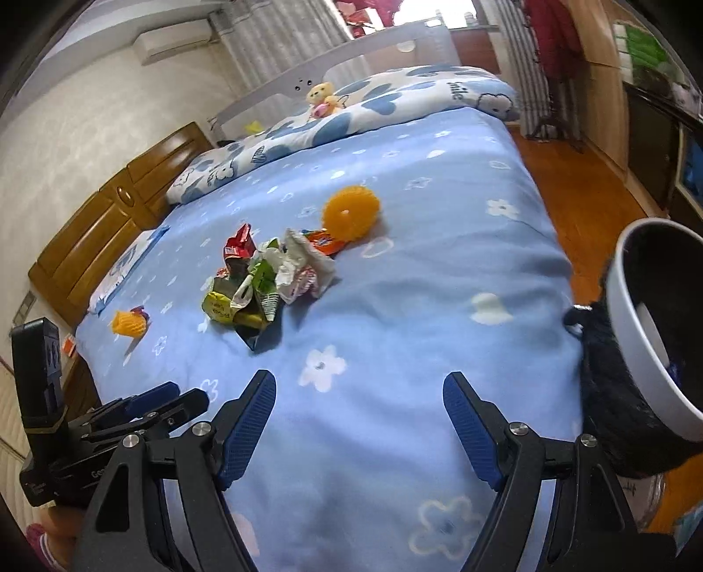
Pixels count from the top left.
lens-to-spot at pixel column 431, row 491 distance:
117 millimetres
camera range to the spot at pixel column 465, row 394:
92 millimetres
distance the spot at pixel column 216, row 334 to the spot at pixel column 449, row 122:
720 millimetres
